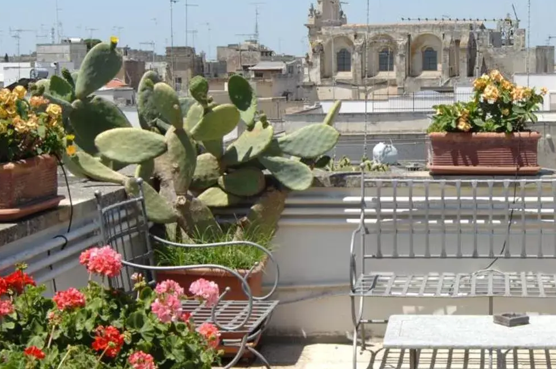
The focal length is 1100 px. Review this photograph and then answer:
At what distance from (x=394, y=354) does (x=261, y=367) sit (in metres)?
0.75

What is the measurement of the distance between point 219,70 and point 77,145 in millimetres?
51773

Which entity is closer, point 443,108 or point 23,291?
point 23,291

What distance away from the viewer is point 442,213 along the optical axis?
6.18m

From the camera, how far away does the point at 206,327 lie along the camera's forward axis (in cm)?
441

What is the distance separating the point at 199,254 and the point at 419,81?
63.6 metres

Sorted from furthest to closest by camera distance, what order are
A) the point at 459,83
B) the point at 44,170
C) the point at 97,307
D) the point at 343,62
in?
the point at 343,62 → the point at 459,83 → the point at 44,170 → the point at 97,307

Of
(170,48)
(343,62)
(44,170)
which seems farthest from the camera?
(343,62)

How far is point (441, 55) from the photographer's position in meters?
72.3

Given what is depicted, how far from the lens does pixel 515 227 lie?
6.21 meters

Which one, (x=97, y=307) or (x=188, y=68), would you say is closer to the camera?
(x=97, y=307)

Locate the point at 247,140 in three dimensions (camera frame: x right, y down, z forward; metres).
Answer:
(-0.17, -0.25, 6.37)

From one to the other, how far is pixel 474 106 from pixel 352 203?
3.02 ft

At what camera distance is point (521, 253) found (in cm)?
612

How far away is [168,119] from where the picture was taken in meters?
6.18

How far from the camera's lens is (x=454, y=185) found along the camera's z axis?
6307mm

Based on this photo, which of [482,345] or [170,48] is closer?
[482,345]

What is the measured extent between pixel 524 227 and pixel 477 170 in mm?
479

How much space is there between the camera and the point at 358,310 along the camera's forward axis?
20.9 ft

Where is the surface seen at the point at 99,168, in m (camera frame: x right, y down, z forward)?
(-0.99, -0.09, 6.30)

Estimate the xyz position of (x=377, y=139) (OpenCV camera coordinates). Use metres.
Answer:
(1.81, -0.82, 20.06)

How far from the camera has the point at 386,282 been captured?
582cm

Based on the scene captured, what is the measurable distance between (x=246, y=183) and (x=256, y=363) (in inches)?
39.5
